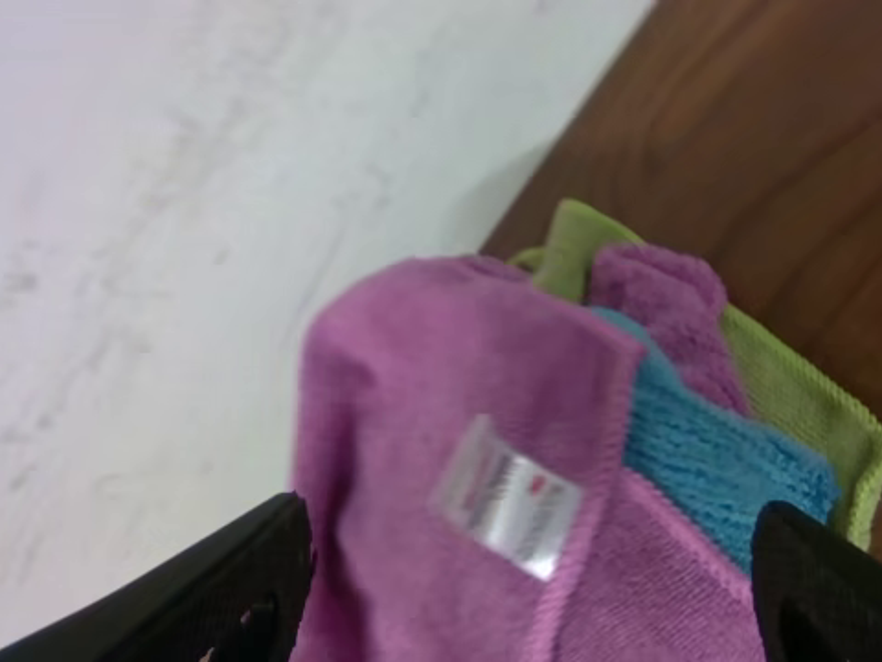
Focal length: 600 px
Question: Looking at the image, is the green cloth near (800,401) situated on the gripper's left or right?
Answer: right

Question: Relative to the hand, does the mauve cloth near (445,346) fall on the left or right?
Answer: left

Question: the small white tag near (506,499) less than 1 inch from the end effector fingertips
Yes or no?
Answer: No.

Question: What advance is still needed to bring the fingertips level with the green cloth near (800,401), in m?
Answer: 0.08

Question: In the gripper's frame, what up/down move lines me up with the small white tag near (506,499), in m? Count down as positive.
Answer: 0.02

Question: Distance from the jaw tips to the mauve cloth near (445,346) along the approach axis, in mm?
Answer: 71

